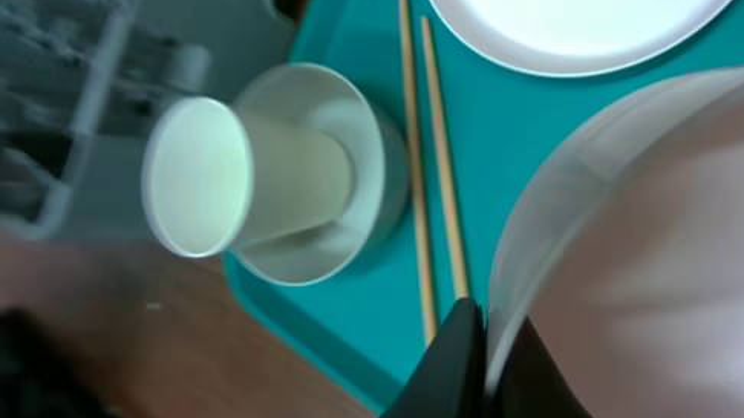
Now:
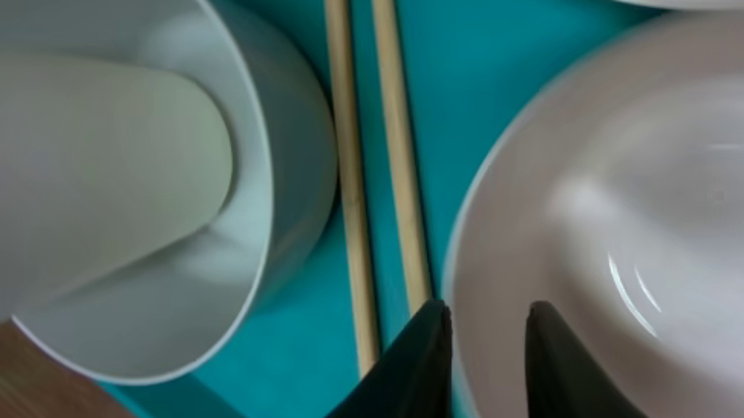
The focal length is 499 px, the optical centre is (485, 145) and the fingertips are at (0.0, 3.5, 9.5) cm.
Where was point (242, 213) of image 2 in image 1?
[356, 209]
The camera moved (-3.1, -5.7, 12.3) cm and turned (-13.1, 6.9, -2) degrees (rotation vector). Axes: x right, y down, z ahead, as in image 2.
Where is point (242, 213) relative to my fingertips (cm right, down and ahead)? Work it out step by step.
In image 1: (356, 209)
Lens distortion: small
With the camera's turn undone = (356, 209) rotated by (13.1, -6.9, 2) degrees = (289, 89)
Shift in y = 89 - 213 = -124 px
Pixels from centre = 89 - 145 = -56 px
Depth = (focal length * move down - pixels from centre * move ahead) / shift = (499 * (-5.7) - (-56) * 12.3) / (-124) = (-2844.3 - (-688.8)) / (-124) = -2155.5 / (-124) = 17.4 cm
Right of the camera = (x - centre x) * depth / focal length = (242 - 485) * 17.4 / 499 = -8.5 cm
Down from the camera = (y - centre y) * depth / focal length = (213 - 145) * 17.4 / 499 = 2.4 cm
From the fingertips = (right, down, depth) - fingertips = (-8.5, 2.4, 17.4) - (0.0, 3.5, 9.5) = (-8.5, -1.1, 7.9) cm
Between the fingers? no
